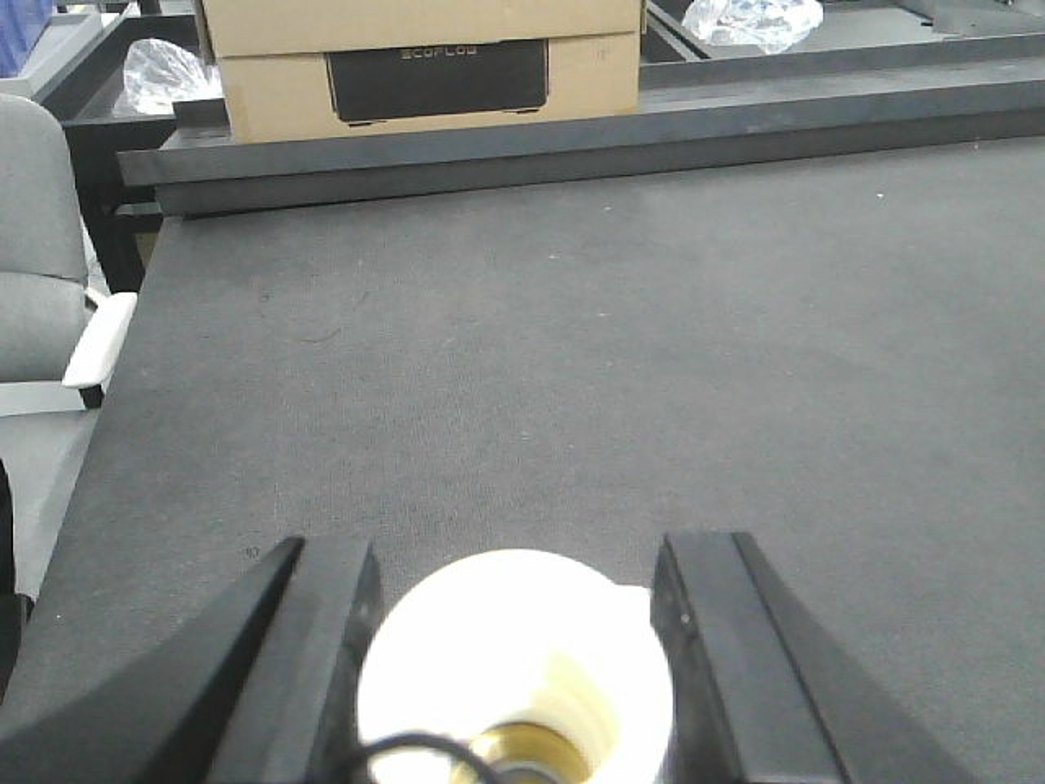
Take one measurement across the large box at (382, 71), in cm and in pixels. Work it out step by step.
Actual span ~ 46.6 cm
Opposite edges: (221, 71), (637, 71)
Span in pixels = 637 - 221 = 416 px
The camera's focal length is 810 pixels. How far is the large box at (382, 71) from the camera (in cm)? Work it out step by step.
Depth = focal length * actual span / span in pixels = 810 * 46.6 / 416 = 90.7 cm
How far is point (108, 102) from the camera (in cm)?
153.2
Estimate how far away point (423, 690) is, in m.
0.229
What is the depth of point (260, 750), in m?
0.073
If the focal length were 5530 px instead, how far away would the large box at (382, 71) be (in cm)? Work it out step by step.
Depth = focal length * actual span / span in pixels = 5530 * 46.6 / 416 = 619.5 cm
